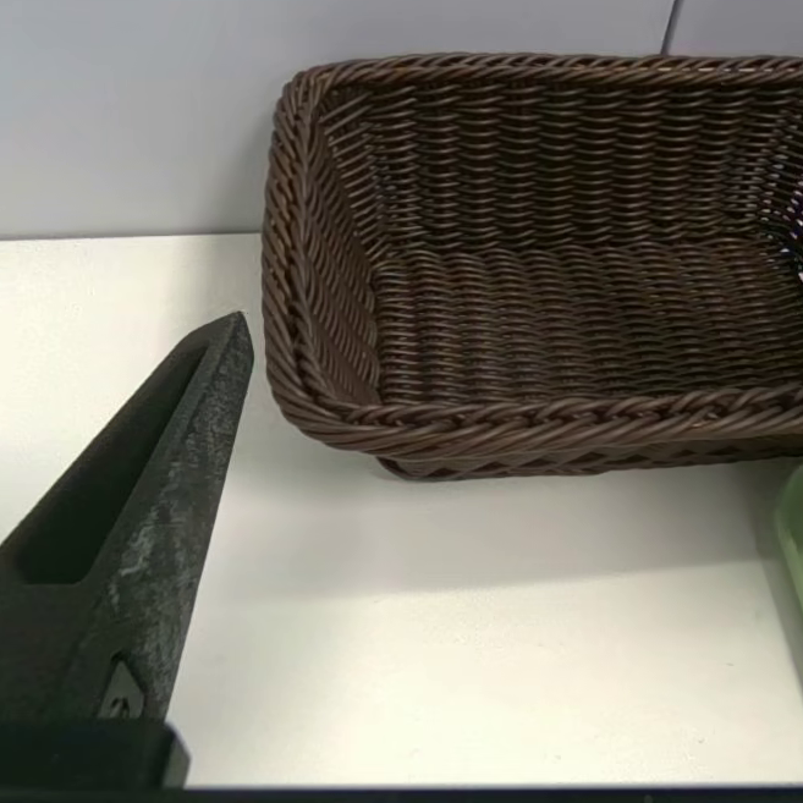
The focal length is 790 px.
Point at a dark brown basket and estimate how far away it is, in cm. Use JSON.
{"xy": [587, 238], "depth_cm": 42.4}
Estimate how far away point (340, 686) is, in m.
0.296
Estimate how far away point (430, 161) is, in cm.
38.4
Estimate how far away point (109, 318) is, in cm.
39.3
